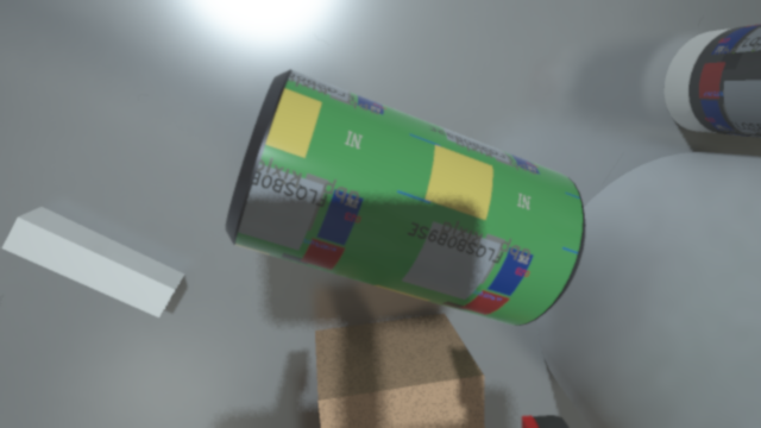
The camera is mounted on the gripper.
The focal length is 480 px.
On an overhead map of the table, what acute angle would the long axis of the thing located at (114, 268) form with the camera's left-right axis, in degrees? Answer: 32 deg
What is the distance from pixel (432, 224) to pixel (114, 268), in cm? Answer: 13 centimetres
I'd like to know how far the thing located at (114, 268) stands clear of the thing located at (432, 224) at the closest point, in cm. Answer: 4 centimetres
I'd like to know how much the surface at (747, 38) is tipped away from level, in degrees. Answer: 90 deg
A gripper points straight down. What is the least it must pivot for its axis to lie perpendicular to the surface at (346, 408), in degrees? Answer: 0 deg
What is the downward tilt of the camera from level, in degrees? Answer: 73 deg
